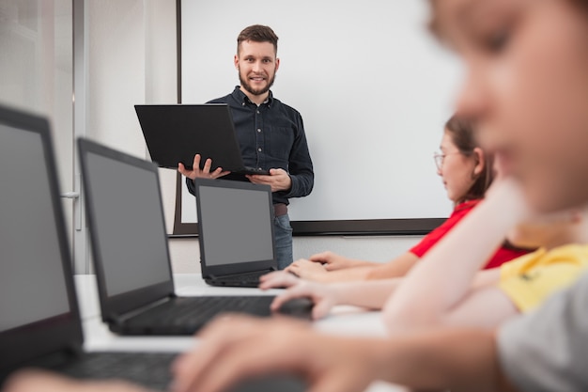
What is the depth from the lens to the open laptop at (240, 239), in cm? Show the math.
Opposite edges: (235, 181), (235, 287)
True span across the line of sight ≈ 30.6 cm
Apparent span = 287 − 181 = 106 px
Focal length ≈ 570 px
Distance from the camera = focal length × true span / apparent span = 570 × 30.6 / 106 = 164.5 cm
